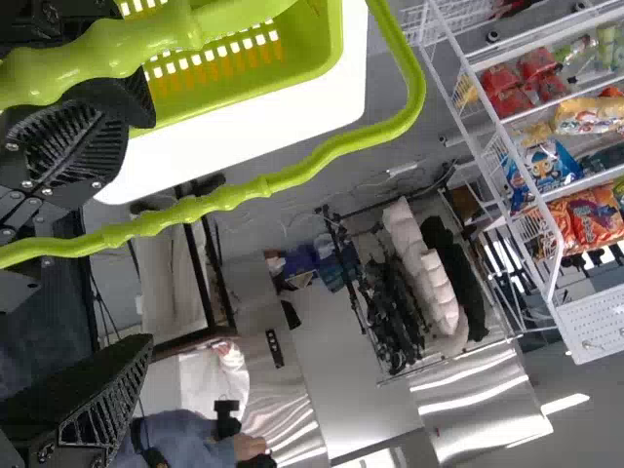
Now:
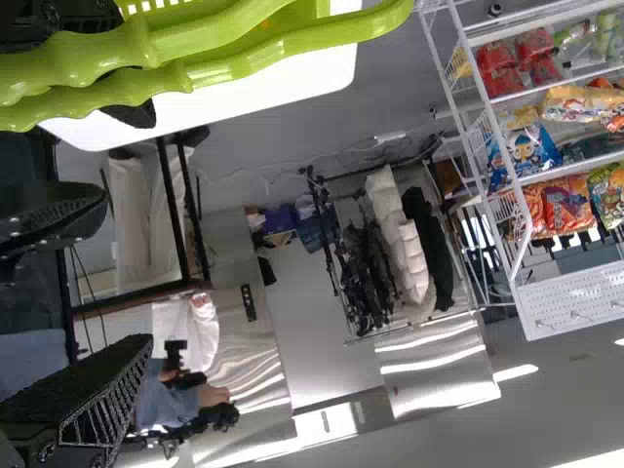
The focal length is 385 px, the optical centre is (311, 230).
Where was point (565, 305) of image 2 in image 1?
[611, 323]
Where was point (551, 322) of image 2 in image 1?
[599, 342]
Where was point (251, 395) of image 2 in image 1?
[285, 447]
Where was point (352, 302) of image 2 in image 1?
[381, 340]
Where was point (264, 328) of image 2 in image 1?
[293, 374]
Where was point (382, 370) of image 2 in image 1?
[420, 411]
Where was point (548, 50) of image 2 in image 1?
[552, 67]
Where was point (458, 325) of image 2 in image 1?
[495, 355]
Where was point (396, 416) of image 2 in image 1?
[441, 461]
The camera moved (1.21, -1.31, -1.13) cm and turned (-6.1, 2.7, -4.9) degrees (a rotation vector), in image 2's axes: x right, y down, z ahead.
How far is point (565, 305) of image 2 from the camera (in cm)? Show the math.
Same point in image 1: (611, 323)
Lens distortion: small
With the camera's turn undone = (611, 323) rotated by (6.1, -2.7, 4.9) degrees = (570, 301)
Disparity in x = 570 - 565 = 5 px, too small to triangulate
Estimated depth ≈ 136.2 cm
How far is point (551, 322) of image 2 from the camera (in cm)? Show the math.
Same point in image 1: (599, 342)
Lens distortion: small
With the camera's turn undone = (599, 342) rotated by (6.1, -2.7, 4.9) degrees = (556, 318)
Disparity in x = 556 - 551 = 5 px, too small to triangulate
Estimated depth ≈ 135.6 cm
